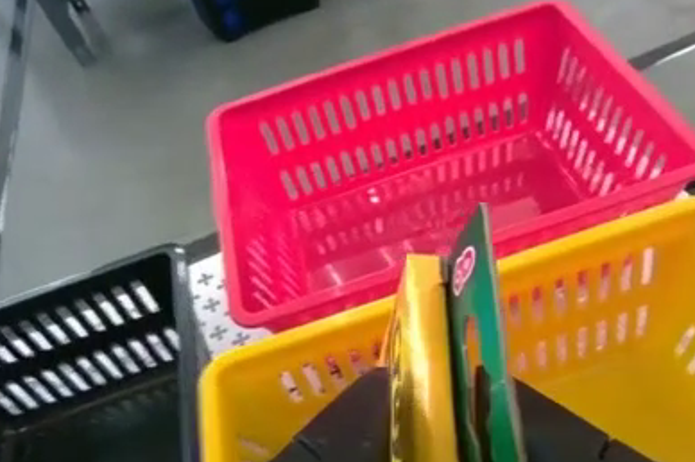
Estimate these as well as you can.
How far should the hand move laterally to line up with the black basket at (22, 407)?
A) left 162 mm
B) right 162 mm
A
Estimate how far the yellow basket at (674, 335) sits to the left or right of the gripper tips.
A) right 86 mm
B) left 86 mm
A
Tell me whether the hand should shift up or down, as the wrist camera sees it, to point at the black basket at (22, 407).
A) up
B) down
B
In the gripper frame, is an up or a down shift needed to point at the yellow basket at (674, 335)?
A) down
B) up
A
